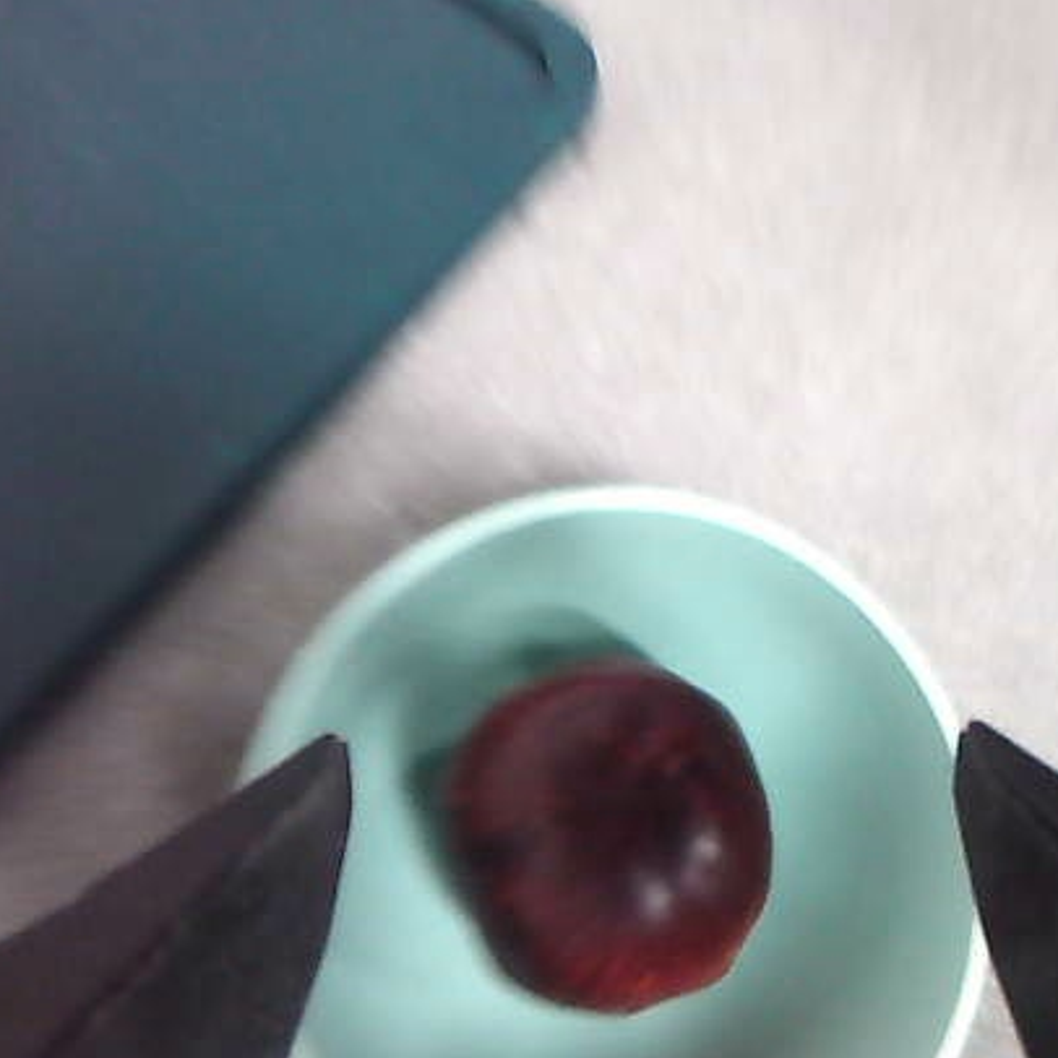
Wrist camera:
What is the distance between the camera and the tray (millimeters)?

267

Does the plum measure less than 90 millimetres from side to side?

yes

Camera-wise, the bowl or the plum, which is closer?

plum

